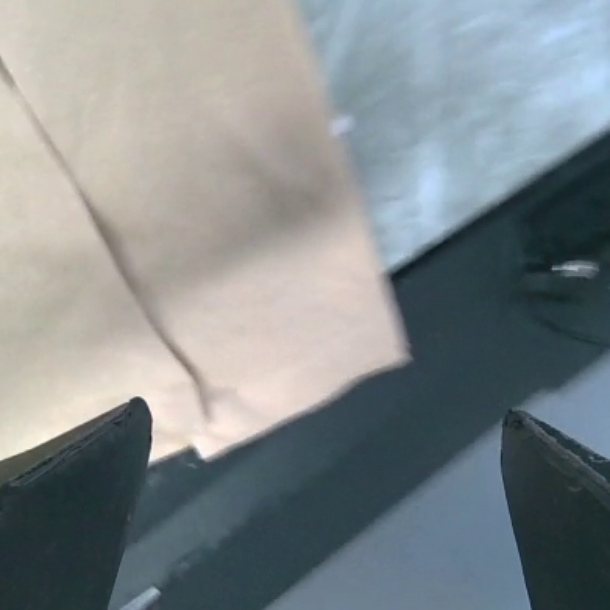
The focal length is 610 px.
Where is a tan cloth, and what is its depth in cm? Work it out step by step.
Pixel: (170, 81)
Endpoints: (96, 208), (322, 92)
Size in pixels = √((322 − 96)² + (208 − 92)²) = 254 px
Real size ≈ 10.8 cm
Distance from the camera = focal length × real size / size in pixels = 610 × 10.8 / 254 = 25.9 cm
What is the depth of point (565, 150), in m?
0.333
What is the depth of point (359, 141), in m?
0.280
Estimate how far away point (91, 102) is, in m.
0.230
